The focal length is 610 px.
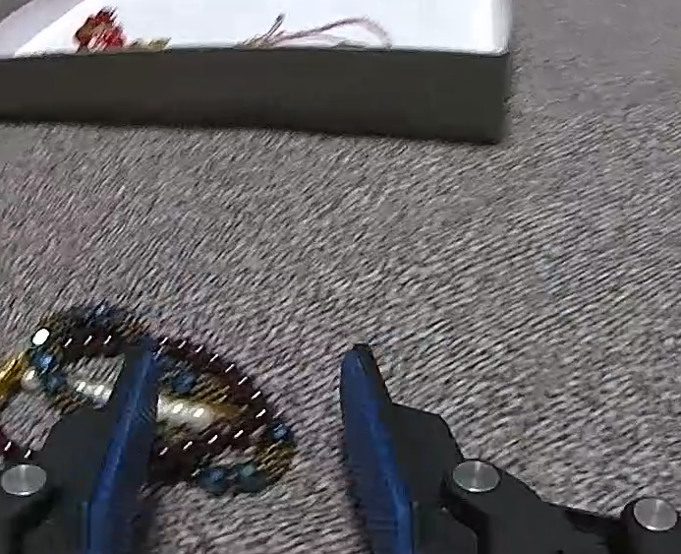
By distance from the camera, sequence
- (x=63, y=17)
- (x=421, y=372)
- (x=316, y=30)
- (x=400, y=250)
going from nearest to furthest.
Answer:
(x=421, y=372), (x=400, y=250), (x=316, y=30), (x=63, y=17)

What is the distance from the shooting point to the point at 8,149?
23.5 centimetres

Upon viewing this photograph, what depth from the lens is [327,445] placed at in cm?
13.5

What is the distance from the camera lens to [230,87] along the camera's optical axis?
222 millimetres

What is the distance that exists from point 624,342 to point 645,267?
1.24 inches

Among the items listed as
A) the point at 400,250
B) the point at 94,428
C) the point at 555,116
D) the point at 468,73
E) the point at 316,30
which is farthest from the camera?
the point at 316,30

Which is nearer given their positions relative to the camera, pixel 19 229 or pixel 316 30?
pixel 19 229

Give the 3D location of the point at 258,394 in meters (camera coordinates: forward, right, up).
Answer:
(0.141, -0.019, -0.028)

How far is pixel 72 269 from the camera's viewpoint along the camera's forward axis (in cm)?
17.9

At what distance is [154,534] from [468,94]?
171mm

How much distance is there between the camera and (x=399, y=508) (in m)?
0.081

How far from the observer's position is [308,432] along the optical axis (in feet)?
0.451

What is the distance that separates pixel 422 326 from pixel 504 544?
0.090m

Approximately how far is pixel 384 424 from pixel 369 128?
0.147 m

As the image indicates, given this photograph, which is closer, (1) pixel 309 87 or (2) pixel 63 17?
(1) pixel 309 87

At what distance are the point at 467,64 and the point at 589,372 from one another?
4.40 inches

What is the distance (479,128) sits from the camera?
0.703 ft

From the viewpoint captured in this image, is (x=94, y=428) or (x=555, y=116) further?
(x=555, y=116)

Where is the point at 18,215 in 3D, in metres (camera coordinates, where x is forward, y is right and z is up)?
(0.201, -0.119, 0.022)

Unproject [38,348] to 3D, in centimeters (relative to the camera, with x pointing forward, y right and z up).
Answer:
(14.8, -8.0, -2.1)

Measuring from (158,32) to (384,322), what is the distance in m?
0.245

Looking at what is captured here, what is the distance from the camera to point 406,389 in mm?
145

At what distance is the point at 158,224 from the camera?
0.629 ft
